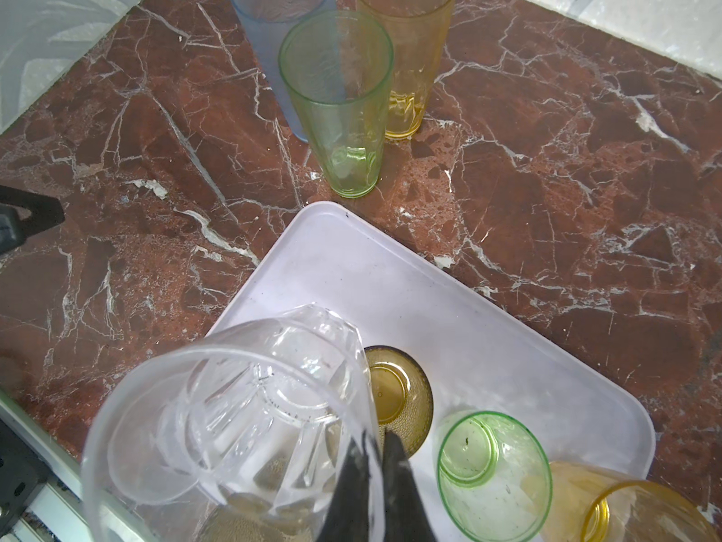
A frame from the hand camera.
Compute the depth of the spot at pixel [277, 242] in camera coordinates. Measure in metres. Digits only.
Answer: 0.320
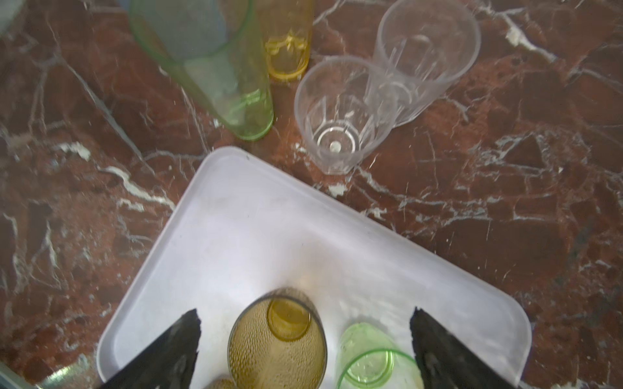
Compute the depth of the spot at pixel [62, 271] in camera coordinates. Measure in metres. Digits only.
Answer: 0.262
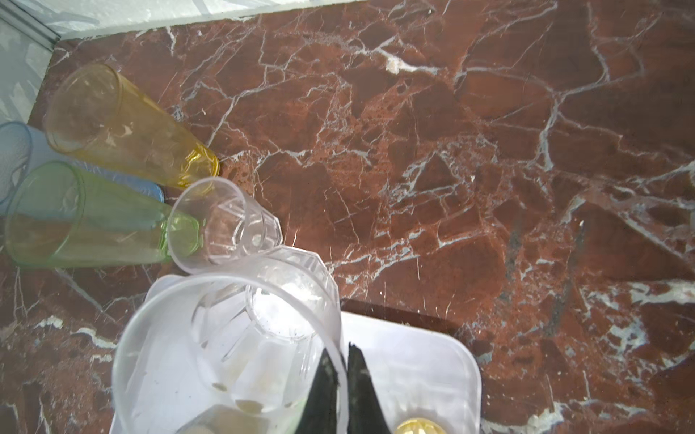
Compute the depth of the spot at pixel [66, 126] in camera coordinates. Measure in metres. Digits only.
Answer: 0.225
